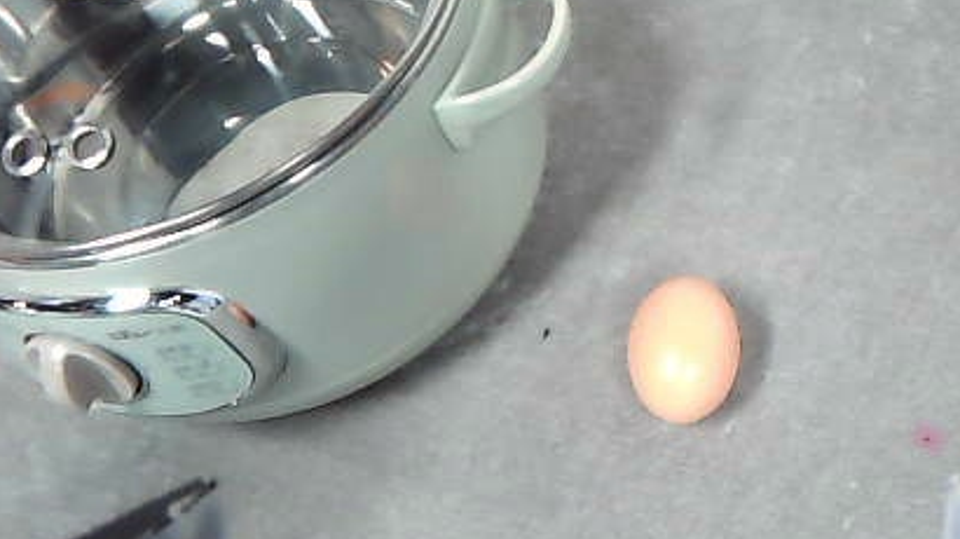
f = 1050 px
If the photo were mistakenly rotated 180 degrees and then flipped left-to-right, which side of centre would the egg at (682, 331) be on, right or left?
Right

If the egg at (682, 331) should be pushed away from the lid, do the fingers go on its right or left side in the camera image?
Left

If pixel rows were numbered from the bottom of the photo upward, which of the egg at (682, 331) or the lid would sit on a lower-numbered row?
The egg

